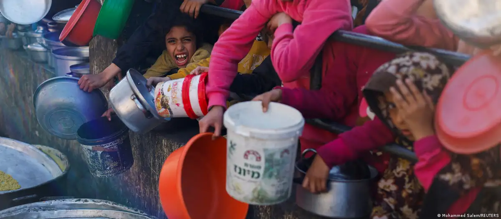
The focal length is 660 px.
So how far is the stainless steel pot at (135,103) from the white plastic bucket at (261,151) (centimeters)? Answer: Around 71.4 cm.
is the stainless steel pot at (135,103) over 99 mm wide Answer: Yes.
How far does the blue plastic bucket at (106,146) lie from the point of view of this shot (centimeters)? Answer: Around 242.9 cm.
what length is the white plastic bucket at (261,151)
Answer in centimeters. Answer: Around 26.3 cm.
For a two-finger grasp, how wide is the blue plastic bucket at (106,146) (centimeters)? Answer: Around 17.9 cm.
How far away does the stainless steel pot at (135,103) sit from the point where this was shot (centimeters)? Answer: Around 222.1 cm.
